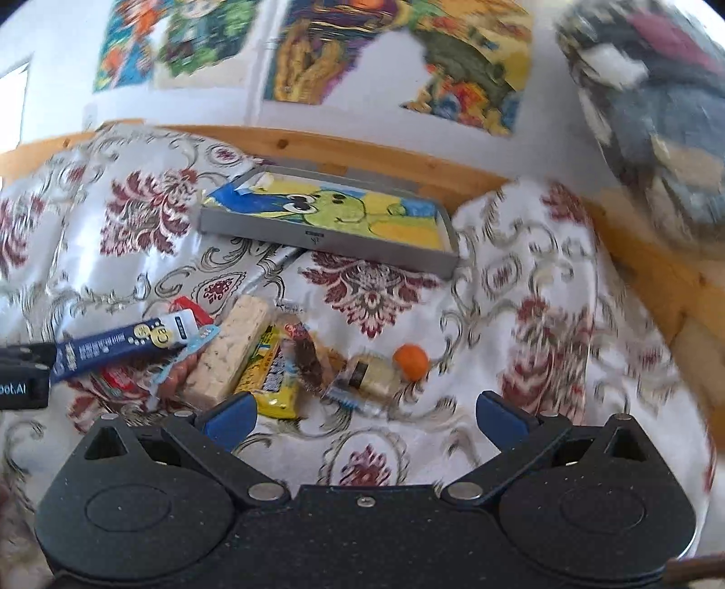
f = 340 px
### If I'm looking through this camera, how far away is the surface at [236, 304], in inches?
12.6 in

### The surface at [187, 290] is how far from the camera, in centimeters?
36.0 cm

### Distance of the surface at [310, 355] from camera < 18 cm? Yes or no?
No

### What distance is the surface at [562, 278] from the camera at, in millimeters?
347 mm

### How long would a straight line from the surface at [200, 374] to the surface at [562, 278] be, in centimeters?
39.0 cm

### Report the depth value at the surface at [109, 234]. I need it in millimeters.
346 mm

